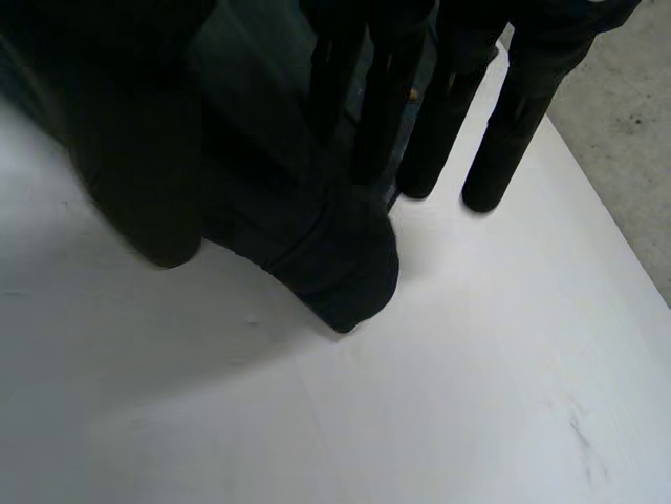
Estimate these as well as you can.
Estimate the true distance between the surface at (x=204, y=487) and the surface at (x=198, y=440). I need it in metres. Leave out the unit. 0.012
Estimate the true distance between the surface at (x=582, y=481) and the surface at (x=664, y=117). I need it in metres. Leave out the unit. 0.468
Estimate the true distance between the surface at (x=299, y=414) and the surface at (x=621, y=135). I need it in metres. Leave out the unit. 0.567
Which is the more faraway one, the surface at (x=621, y=135) or the surface at (x=204, y=487)? surface at (x=621, y=135)
